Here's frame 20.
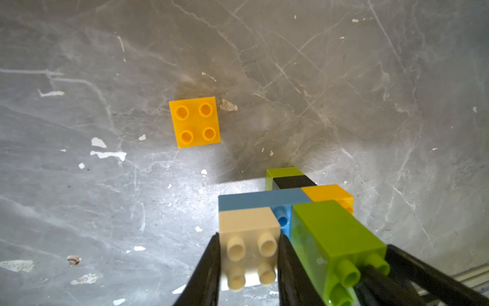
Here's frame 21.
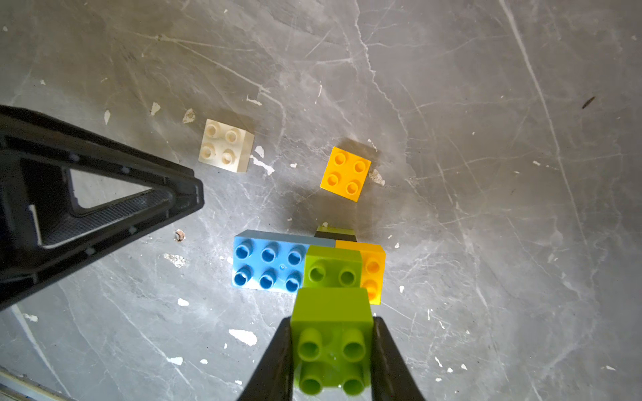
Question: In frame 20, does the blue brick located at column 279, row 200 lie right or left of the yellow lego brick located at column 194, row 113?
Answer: right

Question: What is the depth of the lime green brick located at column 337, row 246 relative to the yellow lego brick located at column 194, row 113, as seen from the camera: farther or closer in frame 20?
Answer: closer

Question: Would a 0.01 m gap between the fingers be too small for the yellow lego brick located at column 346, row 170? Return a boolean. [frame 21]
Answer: true

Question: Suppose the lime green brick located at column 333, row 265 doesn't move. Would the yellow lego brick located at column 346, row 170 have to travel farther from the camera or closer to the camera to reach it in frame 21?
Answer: closer

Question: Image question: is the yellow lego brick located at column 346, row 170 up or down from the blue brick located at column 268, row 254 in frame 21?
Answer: up

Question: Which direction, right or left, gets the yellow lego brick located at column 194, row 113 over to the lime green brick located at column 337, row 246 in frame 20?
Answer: right

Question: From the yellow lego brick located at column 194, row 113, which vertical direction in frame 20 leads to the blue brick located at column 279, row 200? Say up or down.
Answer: down

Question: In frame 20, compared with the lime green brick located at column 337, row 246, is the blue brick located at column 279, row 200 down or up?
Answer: up

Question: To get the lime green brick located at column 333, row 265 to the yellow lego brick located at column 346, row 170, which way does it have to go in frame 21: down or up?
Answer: up

